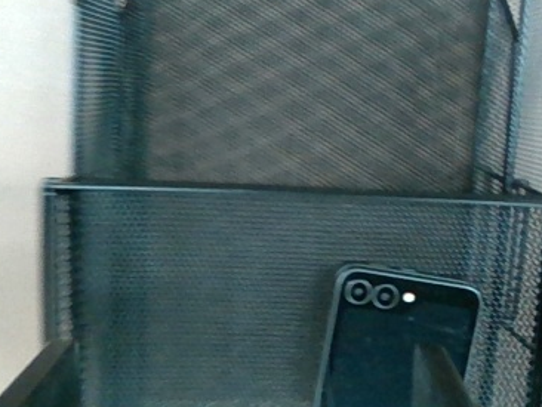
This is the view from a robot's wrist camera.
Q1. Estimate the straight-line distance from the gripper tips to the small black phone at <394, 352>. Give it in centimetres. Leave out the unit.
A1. 13.4

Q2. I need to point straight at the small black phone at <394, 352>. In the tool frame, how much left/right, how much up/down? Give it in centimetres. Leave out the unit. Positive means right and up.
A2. (6.3, -5.1)

